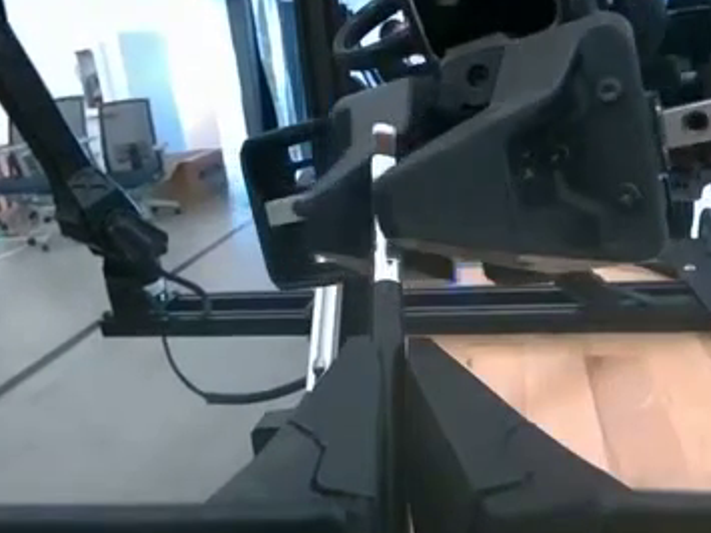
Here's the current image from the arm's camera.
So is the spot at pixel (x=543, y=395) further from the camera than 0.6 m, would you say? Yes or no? No
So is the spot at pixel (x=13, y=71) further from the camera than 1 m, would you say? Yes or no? No
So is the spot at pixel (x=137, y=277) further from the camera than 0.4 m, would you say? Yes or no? Yes
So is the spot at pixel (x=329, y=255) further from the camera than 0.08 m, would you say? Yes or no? Yes
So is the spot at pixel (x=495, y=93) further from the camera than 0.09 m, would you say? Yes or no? Yes
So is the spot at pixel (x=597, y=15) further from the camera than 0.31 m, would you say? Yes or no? No
